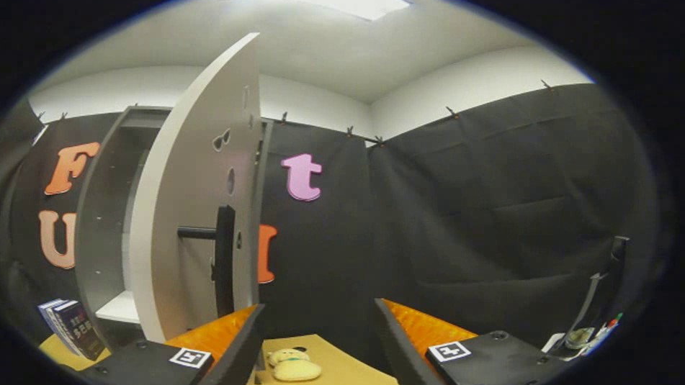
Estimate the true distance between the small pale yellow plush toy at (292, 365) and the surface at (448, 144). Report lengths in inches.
Taking depth into account, the small pale yellow plush toy at (292, 365) and the surface at (448, 144) are 49.6 inches apart.
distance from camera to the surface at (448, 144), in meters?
In this image, the depth of the surface at (448, 144) is roughly 1.088 meters.
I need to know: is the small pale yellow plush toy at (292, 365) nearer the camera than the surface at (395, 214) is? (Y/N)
Y
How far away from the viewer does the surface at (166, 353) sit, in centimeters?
The distance from the camera to the surface at (166, 353) is 5.2 centimeters.
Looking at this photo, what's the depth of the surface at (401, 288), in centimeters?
From where the picture was taken, the surface at (401, 288) is about 107.3 centimeters away.
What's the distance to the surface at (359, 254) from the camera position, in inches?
Measured from the camera, the surface at (359, 254) is 43.8 inches away.
